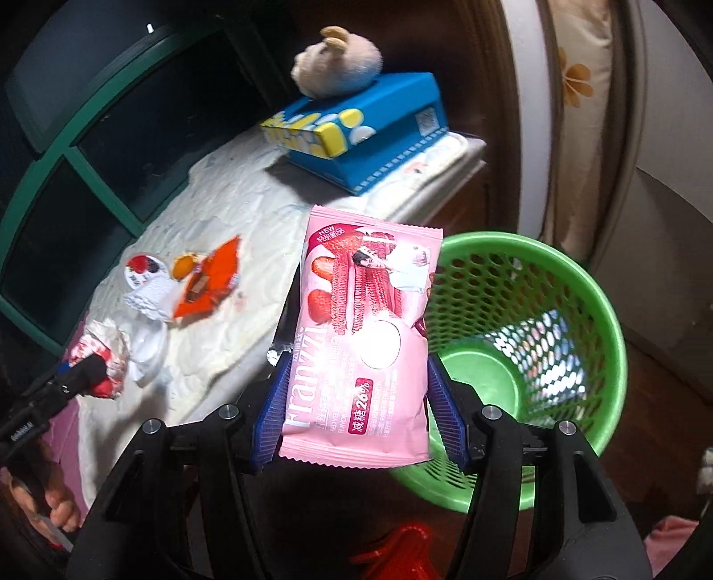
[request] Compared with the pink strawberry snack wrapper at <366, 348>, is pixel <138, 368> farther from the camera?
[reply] Yes
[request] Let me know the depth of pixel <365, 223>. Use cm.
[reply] In this image, the depth of pixel <365, 223> is roughly 14.7 cm.
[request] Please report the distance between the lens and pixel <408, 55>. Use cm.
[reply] The depth of pixel <408, 55> is 24.3 cm.
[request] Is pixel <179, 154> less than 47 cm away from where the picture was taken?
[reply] No
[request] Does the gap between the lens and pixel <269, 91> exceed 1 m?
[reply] No
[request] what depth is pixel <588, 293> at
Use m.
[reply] Pixel <588, 293> appears at a camera distance of 0.206 m.
